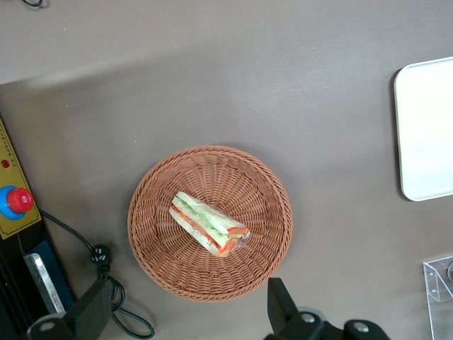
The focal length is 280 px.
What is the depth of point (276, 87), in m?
0.507
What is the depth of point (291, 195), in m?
0.537
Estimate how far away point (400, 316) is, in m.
0.583
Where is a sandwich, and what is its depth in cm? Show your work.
Pixel: (208, 223)
Endpoints: (198, 241), (215, 209)
Span in pixels = sqrt((215 - 198)^2 + (241 - 209)^2) = 36 px
True span: about 6.1 cm
Distance from the camera = focal length * true span / span in pixels = 280 * 6.1 / 36 = 47.4 cm
